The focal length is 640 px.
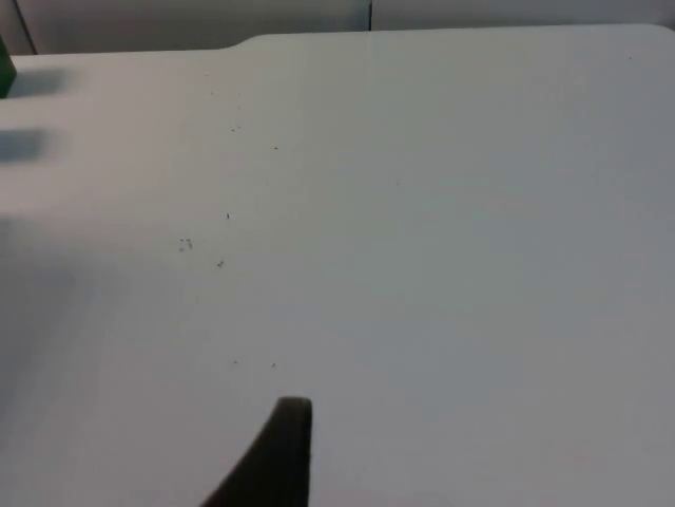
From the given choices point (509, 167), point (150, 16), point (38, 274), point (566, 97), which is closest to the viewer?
point (38, 274)

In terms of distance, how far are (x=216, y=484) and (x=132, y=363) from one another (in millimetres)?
112

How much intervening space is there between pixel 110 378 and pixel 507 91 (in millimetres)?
475

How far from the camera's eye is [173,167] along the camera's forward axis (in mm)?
591

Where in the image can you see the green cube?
(5, 68)

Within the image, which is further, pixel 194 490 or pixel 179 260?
pixel 179 260

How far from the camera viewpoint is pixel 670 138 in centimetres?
61.1

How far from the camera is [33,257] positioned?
51.8cm

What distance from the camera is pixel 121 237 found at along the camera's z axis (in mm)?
532

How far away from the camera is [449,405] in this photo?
0.425m

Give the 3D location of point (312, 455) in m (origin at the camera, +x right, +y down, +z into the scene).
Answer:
(-0.015, 0.115, 0.402)

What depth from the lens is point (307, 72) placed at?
0.692m

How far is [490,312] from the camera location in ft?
1.562

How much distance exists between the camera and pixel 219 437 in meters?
0.412

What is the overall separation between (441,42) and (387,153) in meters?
0.206

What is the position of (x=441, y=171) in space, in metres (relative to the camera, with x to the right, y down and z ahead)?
(0.095, -0.091, 0.584)

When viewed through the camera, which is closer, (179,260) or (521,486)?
(521,486)

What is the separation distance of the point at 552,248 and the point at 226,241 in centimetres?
26.4
